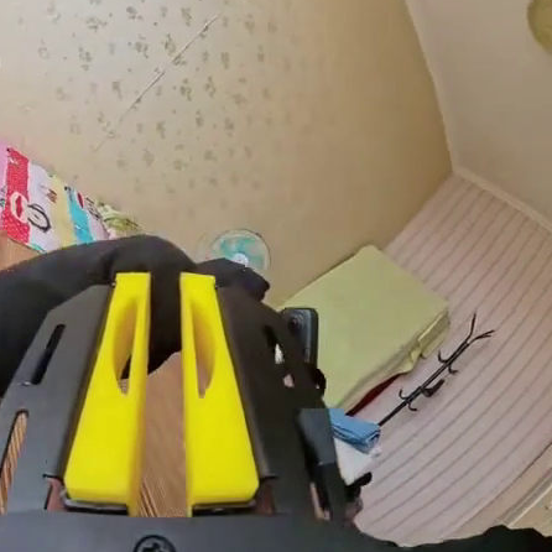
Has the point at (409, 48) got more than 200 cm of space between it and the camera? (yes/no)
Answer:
yes
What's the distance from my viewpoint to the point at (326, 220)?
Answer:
about 309 cm
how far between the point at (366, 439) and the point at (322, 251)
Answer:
about 227 cm
